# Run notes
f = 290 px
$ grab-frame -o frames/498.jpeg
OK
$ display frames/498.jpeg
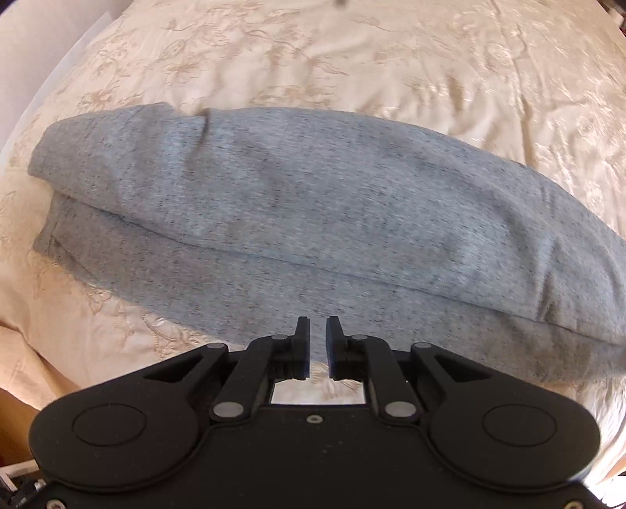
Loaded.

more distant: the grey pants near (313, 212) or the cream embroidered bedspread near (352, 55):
The cream embroidered bedspread.
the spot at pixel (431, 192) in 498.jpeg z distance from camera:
24.5 cm.
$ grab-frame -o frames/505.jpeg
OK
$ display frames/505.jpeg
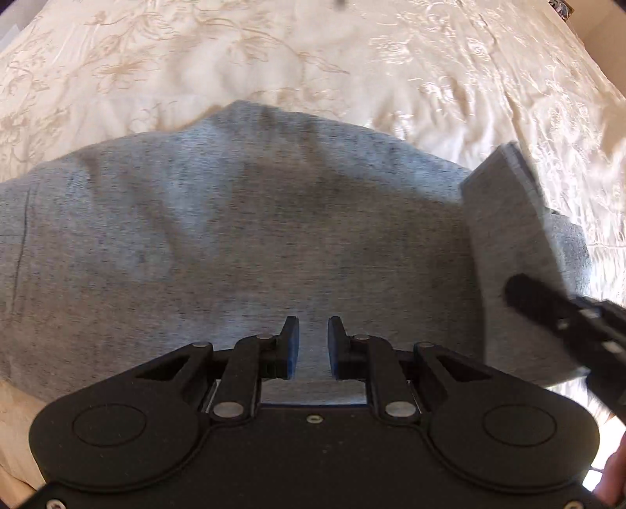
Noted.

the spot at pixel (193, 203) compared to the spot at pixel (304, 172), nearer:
The spot at pixel (193, 203).
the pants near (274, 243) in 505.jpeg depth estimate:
17.8 cm.
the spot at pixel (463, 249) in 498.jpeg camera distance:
23.6 cm.
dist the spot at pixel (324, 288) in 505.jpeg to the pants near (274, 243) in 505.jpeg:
4.2 cm.
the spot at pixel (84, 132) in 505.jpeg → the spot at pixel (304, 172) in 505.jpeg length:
21.3 cm.
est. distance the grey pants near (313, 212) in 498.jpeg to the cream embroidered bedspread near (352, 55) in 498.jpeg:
22.6 cm.
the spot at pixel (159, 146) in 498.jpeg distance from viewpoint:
25.2 cm.
